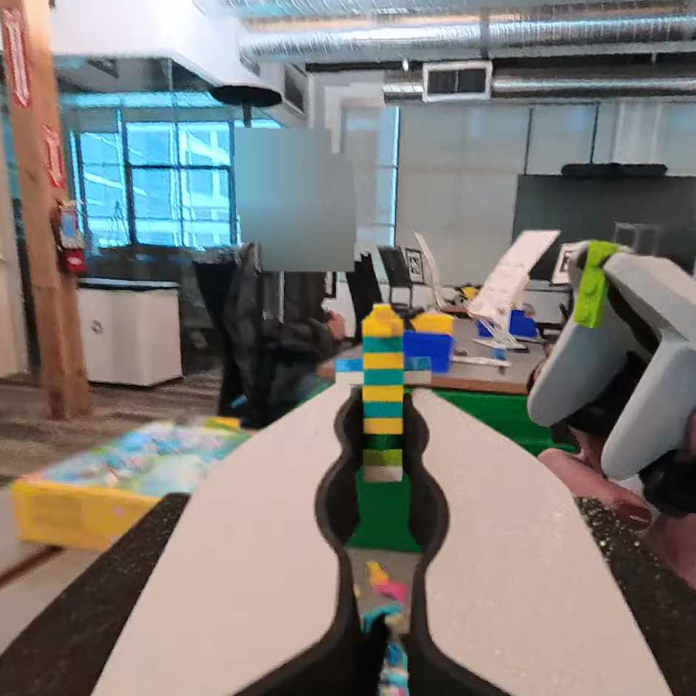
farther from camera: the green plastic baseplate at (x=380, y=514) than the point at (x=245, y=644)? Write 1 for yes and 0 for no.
1

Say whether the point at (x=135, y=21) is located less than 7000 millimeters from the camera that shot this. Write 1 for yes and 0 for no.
1

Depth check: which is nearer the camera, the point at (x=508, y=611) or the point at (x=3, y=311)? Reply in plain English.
Should be the point at (x=508, y=611).

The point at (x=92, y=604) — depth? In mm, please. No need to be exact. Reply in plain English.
Depth: 74 millimeters.

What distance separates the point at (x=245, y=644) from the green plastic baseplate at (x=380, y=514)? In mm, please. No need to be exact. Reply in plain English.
Roughly 532 millimeters.

